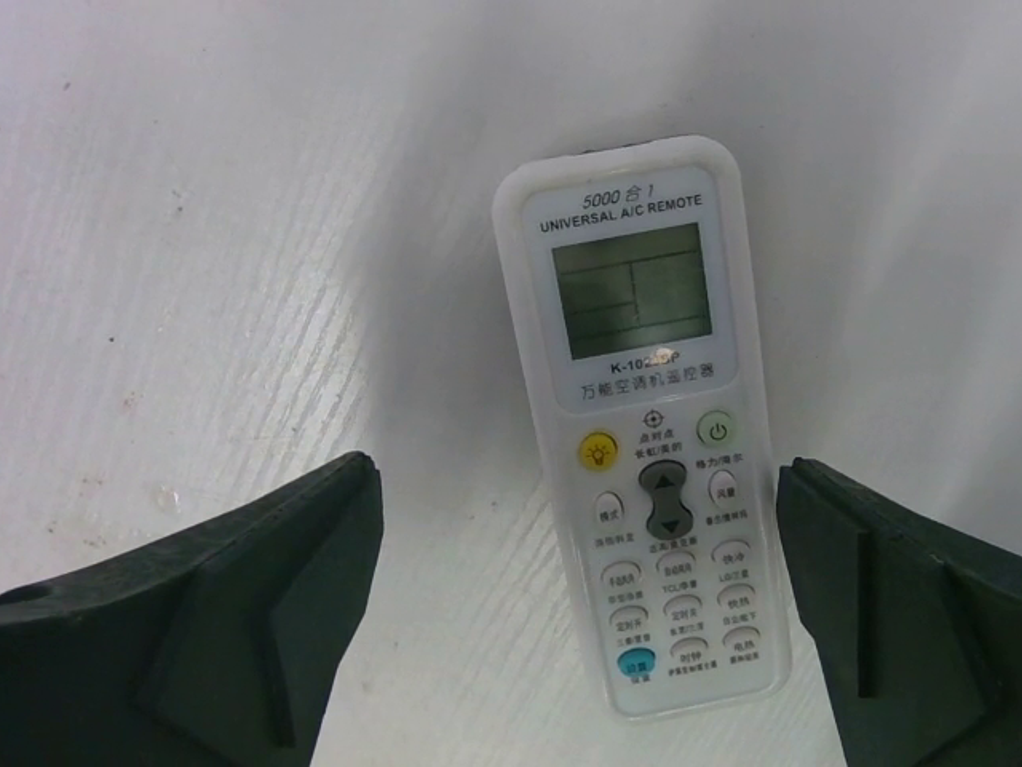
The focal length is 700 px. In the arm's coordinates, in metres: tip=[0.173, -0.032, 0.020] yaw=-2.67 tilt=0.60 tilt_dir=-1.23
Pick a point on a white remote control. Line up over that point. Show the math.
White remote control: at (620, 222)
Going straight down, the gripper lands at: (579, 467)
Gap right in the picture: about 0.008 m
Gap up in the picture: about 0.052 m
Picture right, in the arm's axes = (cos(yaw), sin(yaw)) = (cos(-2.67), sin(-2.67)) = (-0.891, -0.454)
Picture up, in the arm's axes = (-sin(yaw), cos(yaw)) = (0.454, -0.891)
Move = gap right * picture right + gap up * picture up = 0.008 * (-0.891, -0.454) + 0.052 * (0.454, -0.891) = (0.016, -0.050) m
New position = tip + move = (0.173, -0.032) + (0.016, -0.050) = (0.189, -0.082) m
Distance to move = sqrt(0.016^2 + (-0.050)^2) = 0.052 m
Already lined up (within 0.02 m)? 0.052 >= 0.02, so no
